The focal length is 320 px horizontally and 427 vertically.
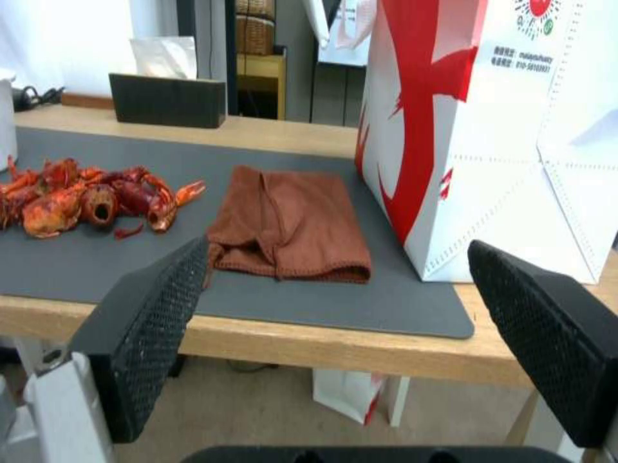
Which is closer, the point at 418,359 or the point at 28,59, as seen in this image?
the point at 418,359

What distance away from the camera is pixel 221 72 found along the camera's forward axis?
47.43 inches

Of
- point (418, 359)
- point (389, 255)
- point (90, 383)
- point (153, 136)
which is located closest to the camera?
point (90, 383)

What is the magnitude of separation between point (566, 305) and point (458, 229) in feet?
0.71

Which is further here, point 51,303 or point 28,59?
point 28,59

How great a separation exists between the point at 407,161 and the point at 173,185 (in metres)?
0.32

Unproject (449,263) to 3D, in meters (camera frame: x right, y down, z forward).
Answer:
(0.132, 0.019, 0.297)

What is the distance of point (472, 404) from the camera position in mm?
1146

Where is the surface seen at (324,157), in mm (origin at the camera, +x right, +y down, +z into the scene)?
(27, -116, 611)

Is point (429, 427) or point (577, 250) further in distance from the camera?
point (429, 427)

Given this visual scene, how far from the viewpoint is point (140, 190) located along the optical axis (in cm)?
36.3

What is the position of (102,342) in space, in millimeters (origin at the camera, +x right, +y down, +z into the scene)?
(-43, 16, 65)

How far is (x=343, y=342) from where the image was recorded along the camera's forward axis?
9.34 inches

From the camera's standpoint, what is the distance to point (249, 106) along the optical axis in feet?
7.76

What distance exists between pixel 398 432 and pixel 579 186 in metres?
0.93

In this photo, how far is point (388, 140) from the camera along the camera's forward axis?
1.201 ft

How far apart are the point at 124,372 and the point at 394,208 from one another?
1.057 ft

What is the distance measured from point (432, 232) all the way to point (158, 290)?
25.4cm

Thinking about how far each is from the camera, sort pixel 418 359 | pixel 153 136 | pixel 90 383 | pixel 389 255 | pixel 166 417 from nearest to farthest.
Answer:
1. pixel 90 383
2. pixel 418 359
3. pixel 389 255
4. pixel 153 136
5. pixel 166 417

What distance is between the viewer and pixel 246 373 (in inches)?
46.77

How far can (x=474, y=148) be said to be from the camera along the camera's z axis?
260 mm

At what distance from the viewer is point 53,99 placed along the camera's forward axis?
77.8 centimetres

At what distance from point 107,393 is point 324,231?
0.900 feet
